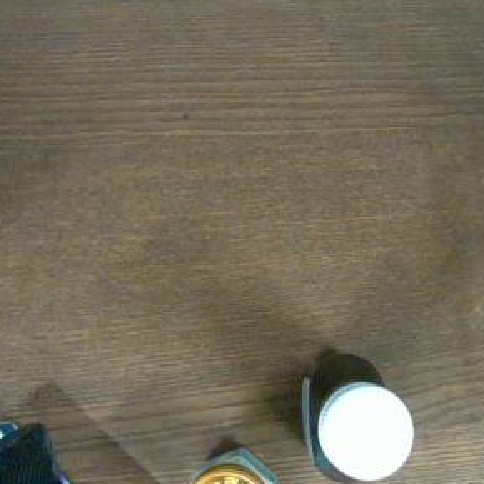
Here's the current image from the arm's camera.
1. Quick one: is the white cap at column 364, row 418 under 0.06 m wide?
Yep
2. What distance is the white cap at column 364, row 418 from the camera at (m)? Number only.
0.175
